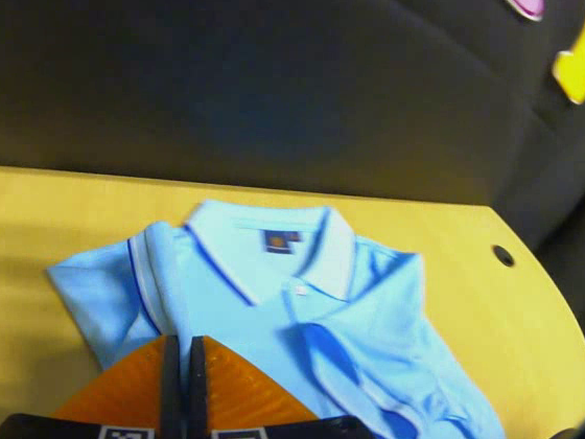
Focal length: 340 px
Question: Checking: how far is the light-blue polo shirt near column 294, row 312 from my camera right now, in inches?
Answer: Depth: 10.0 inches.

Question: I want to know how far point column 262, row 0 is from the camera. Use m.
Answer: I'd say 0.158 metres.

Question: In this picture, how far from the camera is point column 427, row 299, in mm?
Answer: That's 342 millimetres.

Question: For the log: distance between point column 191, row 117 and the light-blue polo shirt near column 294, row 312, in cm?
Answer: I'd say 18.6 centimetres.

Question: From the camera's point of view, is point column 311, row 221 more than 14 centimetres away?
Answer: yes

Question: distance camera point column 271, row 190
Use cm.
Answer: It's 35.3 centimetres away.

